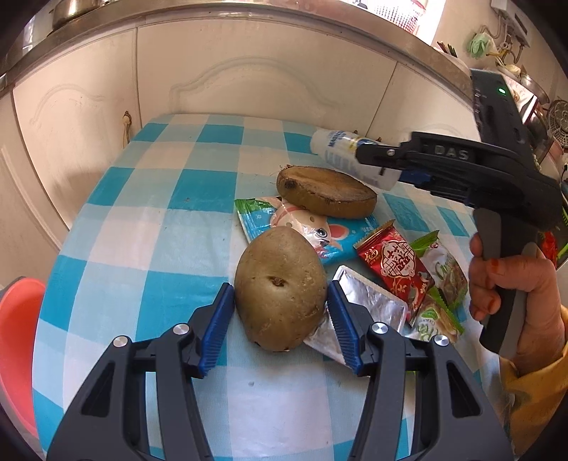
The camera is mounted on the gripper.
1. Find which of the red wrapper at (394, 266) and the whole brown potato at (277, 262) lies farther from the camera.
The red wrapper is the farther one.
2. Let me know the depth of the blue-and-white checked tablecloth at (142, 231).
Somewhere near 14.2 cm.
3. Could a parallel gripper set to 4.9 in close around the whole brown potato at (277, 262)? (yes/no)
Yes.
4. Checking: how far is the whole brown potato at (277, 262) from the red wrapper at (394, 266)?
Around 9.6 cm.
